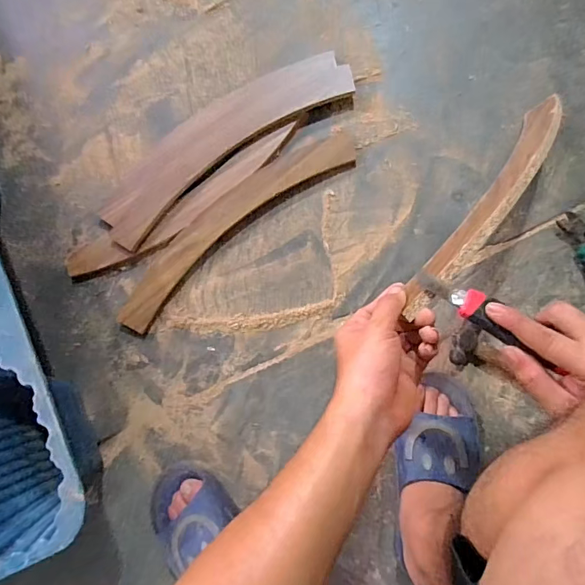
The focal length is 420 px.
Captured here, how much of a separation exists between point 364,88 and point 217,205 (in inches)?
11.71

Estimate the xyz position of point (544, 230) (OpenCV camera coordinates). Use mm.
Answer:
(364, -89, 604)

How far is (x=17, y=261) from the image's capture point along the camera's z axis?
69.7cm

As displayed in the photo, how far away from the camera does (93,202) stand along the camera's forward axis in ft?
2.271

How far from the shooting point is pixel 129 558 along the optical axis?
0.611 meters

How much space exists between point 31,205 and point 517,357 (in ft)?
2.425

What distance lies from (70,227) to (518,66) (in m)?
0.747

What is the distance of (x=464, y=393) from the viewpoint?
0.578m

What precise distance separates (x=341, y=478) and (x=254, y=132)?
0.518m

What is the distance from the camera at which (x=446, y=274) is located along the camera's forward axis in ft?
1.311

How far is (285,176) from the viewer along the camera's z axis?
0.648 metres

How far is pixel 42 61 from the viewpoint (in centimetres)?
73.8

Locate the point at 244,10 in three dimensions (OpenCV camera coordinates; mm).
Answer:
(-80, -468, 695)

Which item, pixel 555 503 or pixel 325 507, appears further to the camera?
pixel 325 507

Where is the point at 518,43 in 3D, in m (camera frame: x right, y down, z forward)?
(0.343, -0.379, 0.638)

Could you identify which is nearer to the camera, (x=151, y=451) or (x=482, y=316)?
(x=482, y=316)

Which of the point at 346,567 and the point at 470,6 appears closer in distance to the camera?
the point at 346,567

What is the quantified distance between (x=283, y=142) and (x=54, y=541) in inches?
24.09

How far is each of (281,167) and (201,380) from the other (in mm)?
348

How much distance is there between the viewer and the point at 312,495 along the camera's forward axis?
308 millimetres

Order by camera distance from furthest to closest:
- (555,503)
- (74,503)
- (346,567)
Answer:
(346,567), (74,503), (555,503)

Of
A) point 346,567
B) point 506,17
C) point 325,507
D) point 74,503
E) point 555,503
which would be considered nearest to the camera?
point 555,503

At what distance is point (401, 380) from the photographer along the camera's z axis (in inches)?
14.90
